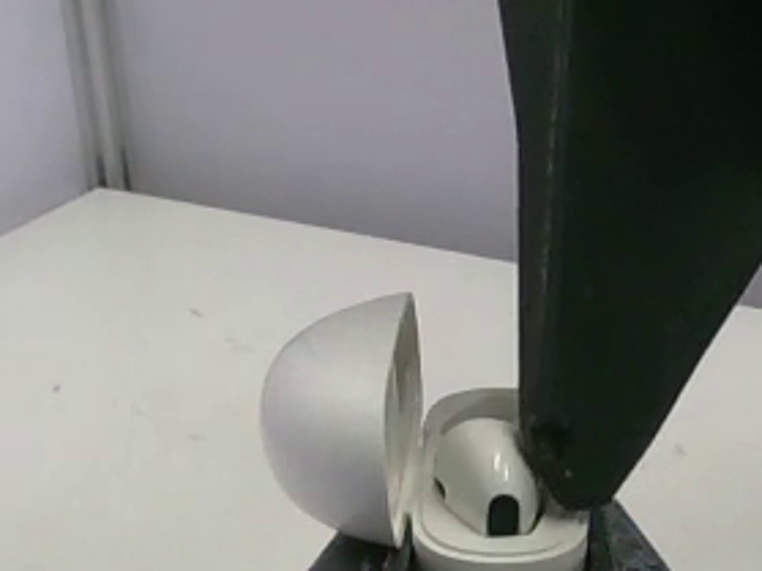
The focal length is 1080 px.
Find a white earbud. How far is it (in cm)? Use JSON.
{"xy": [487, 484], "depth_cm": 12.1}
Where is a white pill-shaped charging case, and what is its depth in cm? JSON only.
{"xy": [348, 430], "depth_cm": 11.5}
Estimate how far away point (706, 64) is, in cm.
14.2
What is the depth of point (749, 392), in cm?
65.0
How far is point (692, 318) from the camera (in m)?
0.14
